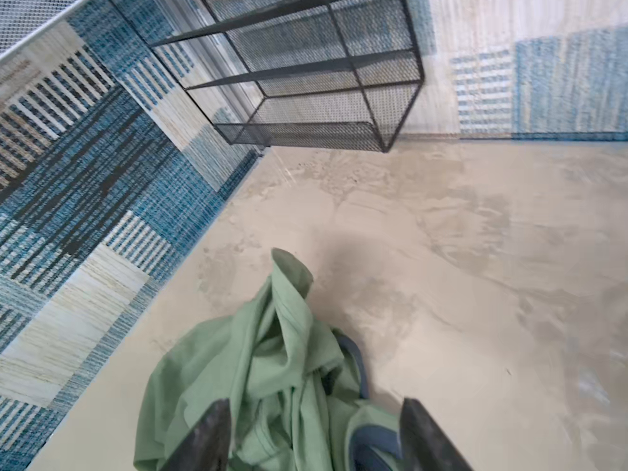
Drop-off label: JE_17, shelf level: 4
<question>Report the depth value at the spot at (15, 63). Answer in a sentence.</question>
<answer>The estimated depth of the spot at (15, 63) from the camera is 44.1cm.</answer>
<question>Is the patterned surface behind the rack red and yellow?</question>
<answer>No, it's blue and white.</answer>
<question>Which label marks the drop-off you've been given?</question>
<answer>The drop-off label is JE_17.</answer>
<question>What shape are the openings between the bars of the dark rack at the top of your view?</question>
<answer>They are long and roughly rectangular.</answer>
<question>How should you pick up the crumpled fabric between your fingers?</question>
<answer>Close your fingers on a raised fold and lift slowly so that it doesn't snag or slip.</answer>
<question>How distant is the cloth at pixel (273, 391) from the spot at (481, 95)? Answer in a sentence.</question>
<answer>The distance separating the spot at (481, 95) and the cloth at pixel (273, 391) is roughly 40.9cm.</answer>
